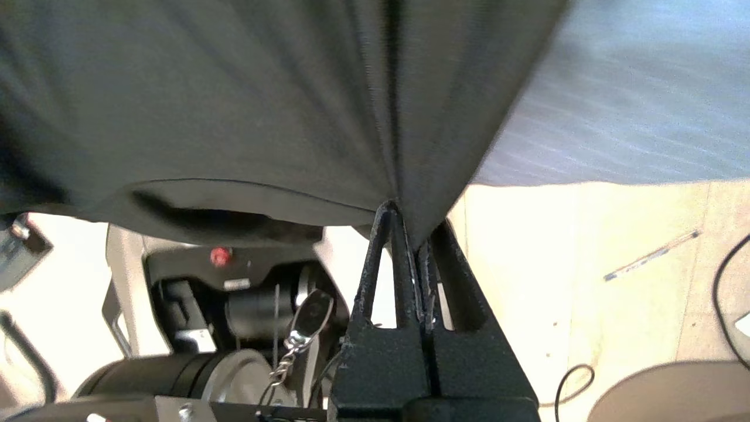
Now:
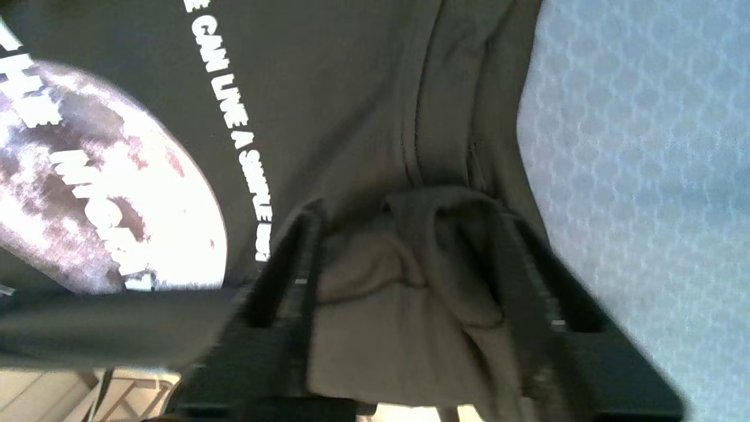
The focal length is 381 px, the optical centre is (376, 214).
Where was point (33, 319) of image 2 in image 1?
out of view
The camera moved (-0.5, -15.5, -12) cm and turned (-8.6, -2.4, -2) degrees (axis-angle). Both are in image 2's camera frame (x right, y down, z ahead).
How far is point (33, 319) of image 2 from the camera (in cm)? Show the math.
Same point in image 1: out of view, so can't triangulate
Estimated depth ~ 18.2 cm
